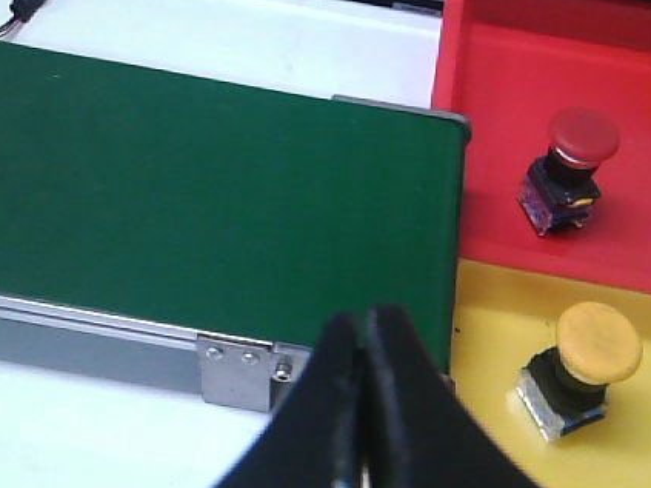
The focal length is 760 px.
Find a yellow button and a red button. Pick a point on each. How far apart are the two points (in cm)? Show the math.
Yellow button: at (599, 342), depth ≈ 33.5 cm
Red button: at (582, 133), depth ≈ 41.1 cm
Offset across the image ≈ 9.6 cm
Depth offset = 41.1 - 33.5 = 7.6 cm
Total distance = √(offset across the image² + depth offset²) = √(9.6² + 7.6²) = 12.2 cm
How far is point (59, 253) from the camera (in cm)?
34.5
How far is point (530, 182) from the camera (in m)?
0.454
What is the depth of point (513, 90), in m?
0.540
